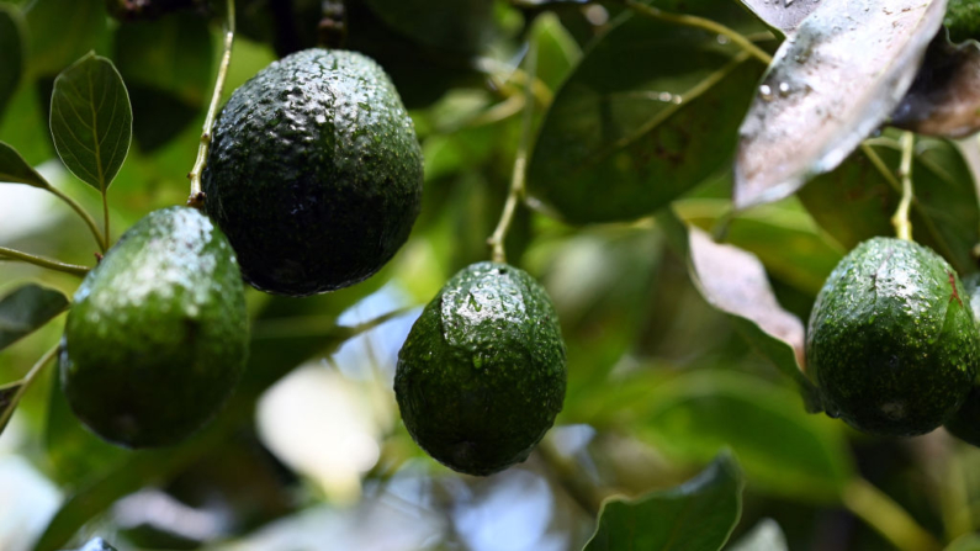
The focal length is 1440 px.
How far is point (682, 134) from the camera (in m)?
0.643
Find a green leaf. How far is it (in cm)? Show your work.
Location: (639, 122)
Edge pixels: (538, 204), (730, 46)
Apparent span = sqrt((730 - 538)^2 + (204 - 46)^2) = 249 px
Real span ≈ 11.1 cm
Depth = focal length * real span / apparent span = 1440 * 11.1 / 249 = 64.2 cm
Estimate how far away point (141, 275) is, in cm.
44.3
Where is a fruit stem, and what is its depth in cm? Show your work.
Location: (519, 160)
Edge pixels: (499, 261), (536, 42)
Apparent span = sqrt((536 - 499)^2 + (261 - 42)^2) = 222 px
Real span ≈ 9.4 cm
Depth = focal length * real span / apparent span = 1440 * 9.4 / 222 = 61.0 cm
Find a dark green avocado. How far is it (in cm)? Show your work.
Location: (314, 171)
Edge pixels: (295, 295), (334, 51)
Apparent span = sqrt((334 - 295)^2 + (295 - 51)^2) = 247 px
Real span ≈ 8.8 cm
Depth = focal length * real span / apparent span = 1440 * 8.8 / 247 = 51.3 cm
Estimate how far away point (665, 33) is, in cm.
64.2
